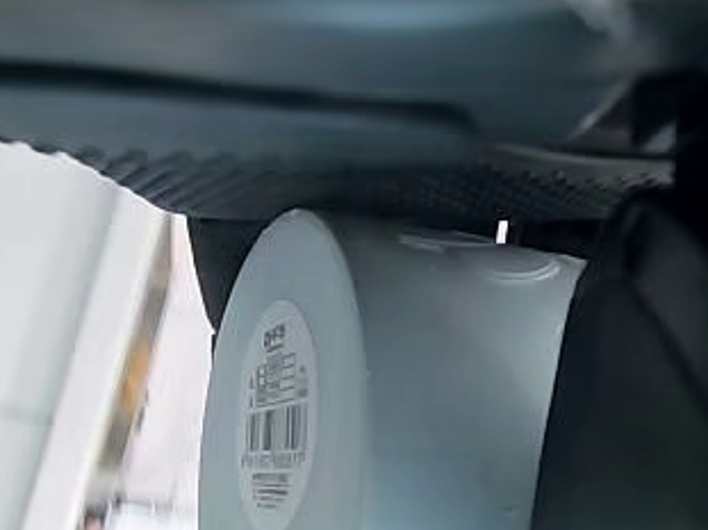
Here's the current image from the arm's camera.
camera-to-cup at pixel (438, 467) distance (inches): 2.6
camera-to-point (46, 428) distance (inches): 28.1
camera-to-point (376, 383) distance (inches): 2.7
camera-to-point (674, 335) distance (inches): 2.0
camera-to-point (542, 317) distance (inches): 3.1
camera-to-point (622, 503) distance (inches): 2.1
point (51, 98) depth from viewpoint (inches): 2.4
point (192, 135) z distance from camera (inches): 2.6
